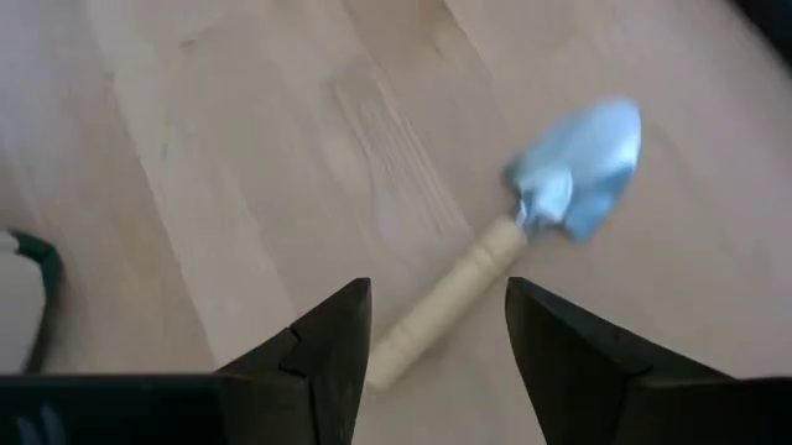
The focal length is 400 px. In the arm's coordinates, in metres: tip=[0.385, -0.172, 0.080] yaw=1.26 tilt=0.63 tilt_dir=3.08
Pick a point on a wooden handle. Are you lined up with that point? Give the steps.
Wooden handle: pixel (438, 310)
Spot straight below the gripper: (451, 308)
Offset right in the picture ≈ -0.006 m
Offset up in the picture ≈ -0.001 m
Picture right, in the arm's axes = (cos(yaw), sin(yaw)) = (cos(1.26), sin(1.26)) = (0.306, 0.952)
Picture up, in the arm's axes = (-sin(yaw), cos(yaw)) = (-0.952, 0.306)
Move = offset right × picture right + offset up × picture up = -0.006 × (0.306, 0.952) + (-0.001) × (-0.952, 0.306) = (-0.001, -0.006) m
New position = tip + move = (0.385, -0.172) + (-0.001, -0.006) = (0.384, -0.178) m
Length of the move = √((-0.001)² + (-0.006)²) = 0.006 m
Lined up (within 0.02 m)? 0.006 < 0.02, so yes
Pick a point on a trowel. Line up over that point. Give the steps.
Trowel: pixel (567, 178)
Spot straight below the gripper: (451, 308)
Offset right in the picture ≈ 0.054 m
Offset up in the picture ≈ 0.057 m
Picture right, in the arm's axes = (cos(yaw), sin(yaw)) = (cos(1.26), sin(1.26)) = (0.306, 0.952)
Picture up, in the arm's axes = (-sin(yaw), cos(yaw)) = (-0.952, 0.306)
Move = offset right × picture right + offset up × picture up = 0.054 × (0.306, 0.952) + 0.057 × (-0.952, 0.306) = (-0.038, 0.069) m
New position = tip + move = (0.385, -0.172) + (-0.038, 0.069) = (0.347, -0.103) m
Length of the move = √((-0.038)² + 0.069²) = 0.079 m
Lined up before moving (within 0.02 m)? 0.079 ≥ 0.02, so no
